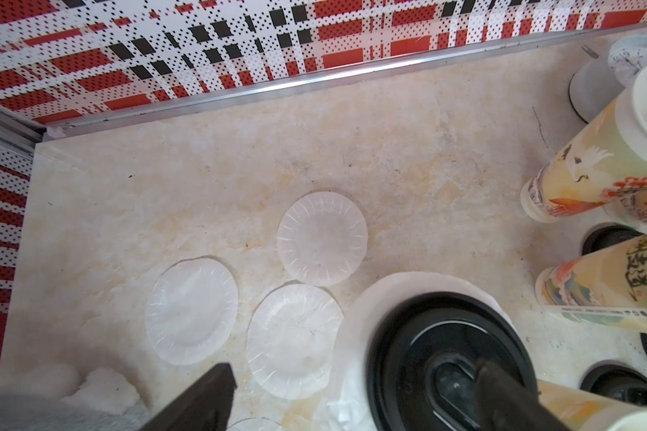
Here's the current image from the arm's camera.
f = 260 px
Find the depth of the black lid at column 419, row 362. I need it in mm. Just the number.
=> 132
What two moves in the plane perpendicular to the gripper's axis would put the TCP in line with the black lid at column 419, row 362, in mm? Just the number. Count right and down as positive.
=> (34, 27)
